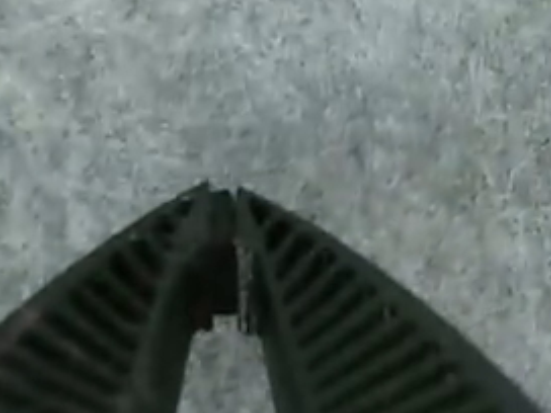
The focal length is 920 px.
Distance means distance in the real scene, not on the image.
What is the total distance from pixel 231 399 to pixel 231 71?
0.168 feet

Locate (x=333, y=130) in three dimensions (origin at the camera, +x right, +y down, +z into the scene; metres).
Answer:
(0.009, -0.012, 0.150)

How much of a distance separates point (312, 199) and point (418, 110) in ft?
0.08

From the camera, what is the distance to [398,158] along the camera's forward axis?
0.503 ft

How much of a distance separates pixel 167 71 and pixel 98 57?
11 mm

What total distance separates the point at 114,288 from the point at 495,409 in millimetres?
46

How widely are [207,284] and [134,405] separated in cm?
2.8

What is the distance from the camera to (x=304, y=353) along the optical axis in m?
0.10

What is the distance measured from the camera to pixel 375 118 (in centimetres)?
15.2

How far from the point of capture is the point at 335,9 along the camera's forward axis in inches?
5.90

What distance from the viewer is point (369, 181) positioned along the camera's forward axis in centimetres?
15.2

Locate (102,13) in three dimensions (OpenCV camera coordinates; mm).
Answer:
(-27, -30, 141)

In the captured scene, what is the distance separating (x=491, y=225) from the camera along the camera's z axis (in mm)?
158

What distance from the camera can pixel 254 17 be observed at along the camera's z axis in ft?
0.48

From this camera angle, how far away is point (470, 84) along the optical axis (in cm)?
15.6

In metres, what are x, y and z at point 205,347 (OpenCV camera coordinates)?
(-0.011, 0.022, 0.146)

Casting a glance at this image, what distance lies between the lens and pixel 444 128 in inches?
6.11

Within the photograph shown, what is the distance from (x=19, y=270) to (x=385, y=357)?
0.06 metres
